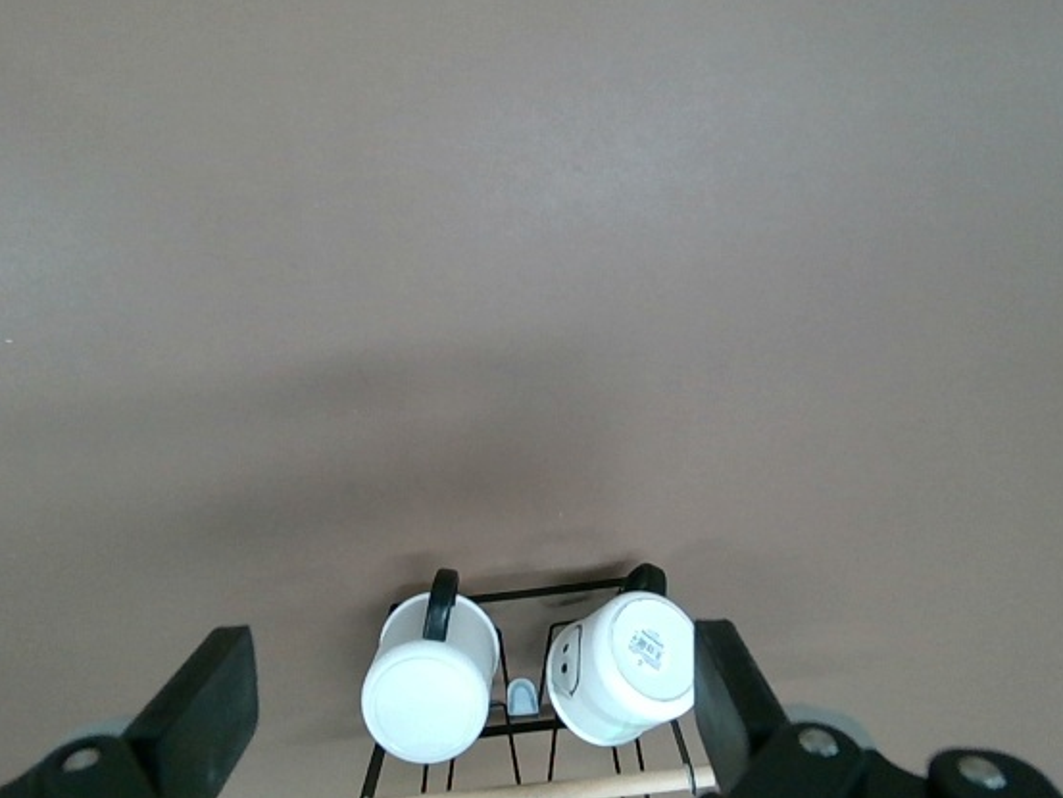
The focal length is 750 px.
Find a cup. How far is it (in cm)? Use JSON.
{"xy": [437, 654], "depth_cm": 49.8}
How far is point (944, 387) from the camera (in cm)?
61.5
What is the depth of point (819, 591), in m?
0.646
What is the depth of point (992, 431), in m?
0.622
